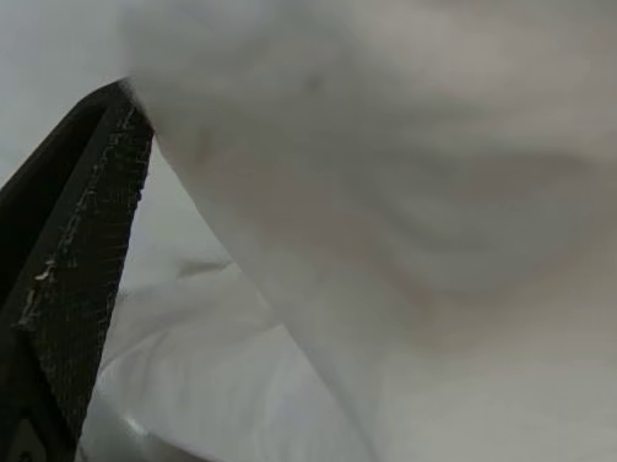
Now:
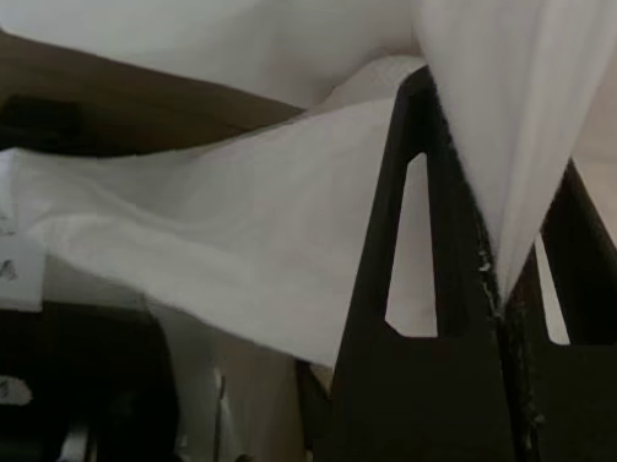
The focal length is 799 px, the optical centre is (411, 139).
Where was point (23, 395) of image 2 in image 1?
out of view
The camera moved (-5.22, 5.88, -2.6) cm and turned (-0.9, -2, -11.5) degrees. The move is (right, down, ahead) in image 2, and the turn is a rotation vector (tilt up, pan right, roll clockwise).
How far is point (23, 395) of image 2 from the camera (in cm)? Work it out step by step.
Match in image 1: out of view, so can't triangulate
Estimated depth ≈ 62.8 cm
